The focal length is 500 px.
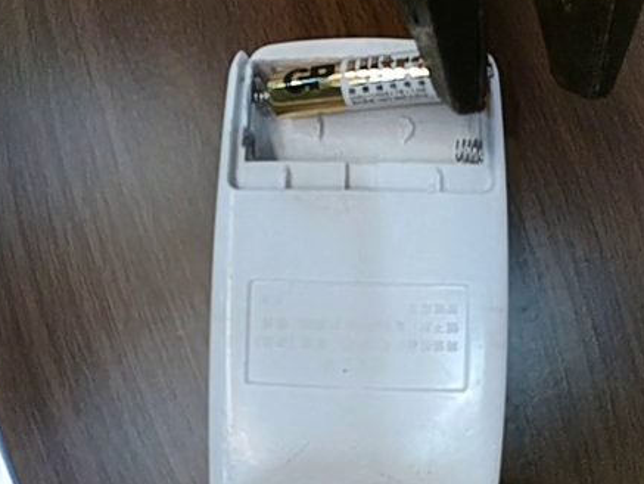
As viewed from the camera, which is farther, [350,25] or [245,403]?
[350,25]

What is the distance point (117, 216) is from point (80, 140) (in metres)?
0.023

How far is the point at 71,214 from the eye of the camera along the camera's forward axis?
0.368ft

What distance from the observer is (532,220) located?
100 millimetres

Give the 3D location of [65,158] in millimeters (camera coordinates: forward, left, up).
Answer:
(114, 65, 21)

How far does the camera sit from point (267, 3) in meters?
0.112

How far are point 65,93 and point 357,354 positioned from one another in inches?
3.93

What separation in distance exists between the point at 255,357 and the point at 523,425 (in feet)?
0.192

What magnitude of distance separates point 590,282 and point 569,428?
0.032m

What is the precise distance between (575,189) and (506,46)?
3.7cm

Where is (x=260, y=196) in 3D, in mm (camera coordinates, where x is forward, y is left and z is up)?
(89, 11, 8)

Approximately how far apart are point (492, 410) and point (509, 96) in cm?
6.7

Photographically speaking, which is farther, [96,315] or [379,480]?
[96,315]

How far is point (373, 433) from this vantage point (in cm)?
8.1

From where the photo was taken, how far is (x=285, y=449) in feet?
0.268

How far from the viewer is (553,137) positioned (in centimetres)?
10.1

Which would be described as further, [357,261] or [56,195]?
[56,195]

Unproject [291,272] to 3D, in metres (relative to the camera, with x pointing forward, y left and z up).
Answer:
(0.087, 0.005, -0.005)

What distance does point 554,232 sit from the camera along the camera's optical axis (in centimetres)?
9.9

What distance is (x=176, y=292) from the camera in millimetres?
107

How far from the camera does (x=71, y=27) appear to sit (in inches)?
4.69
